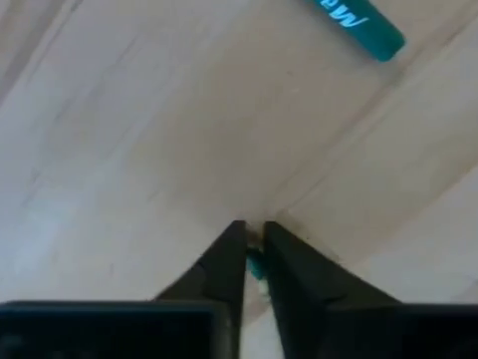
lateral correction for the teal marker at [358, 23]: Right.
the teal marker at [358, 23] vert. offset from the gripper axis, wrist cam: Up: 65 millimetres.
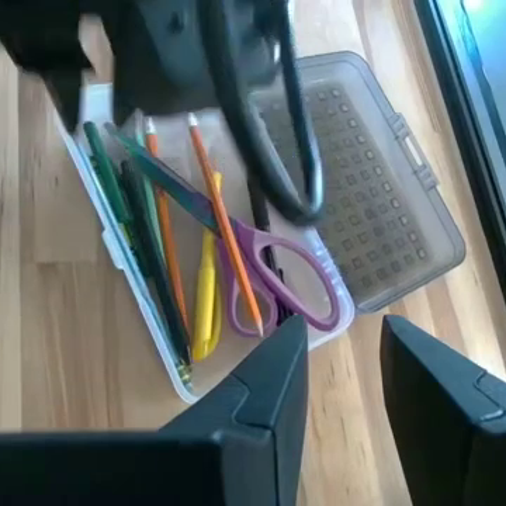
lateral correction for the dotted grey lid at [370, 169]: Right.
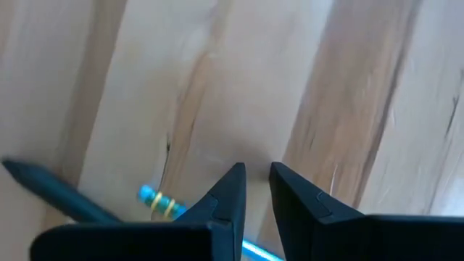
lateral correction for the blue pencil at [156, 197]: Left.
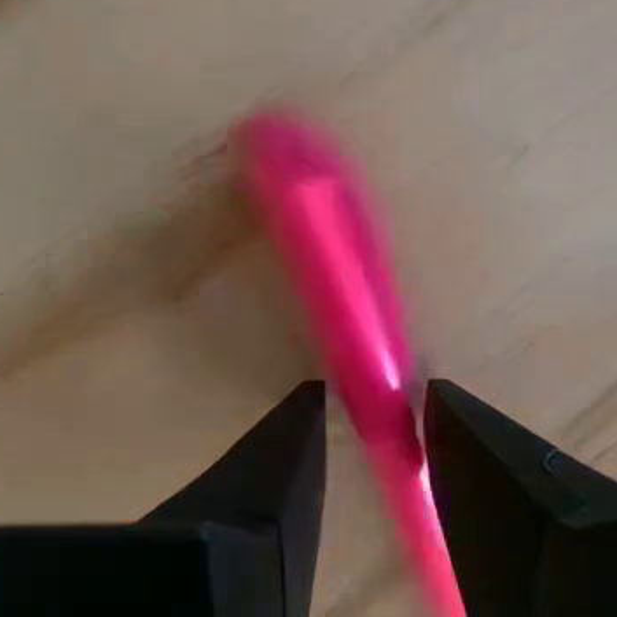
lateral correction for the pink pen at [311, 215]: Left.
